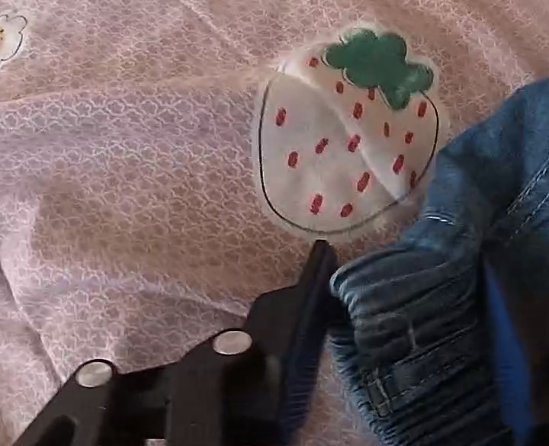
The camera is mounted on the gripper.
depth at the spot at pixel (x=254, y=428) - 7 centimetres
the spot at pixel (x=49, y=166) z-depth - 13 centimetres
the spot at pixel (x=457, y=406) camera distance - 9 centimetres
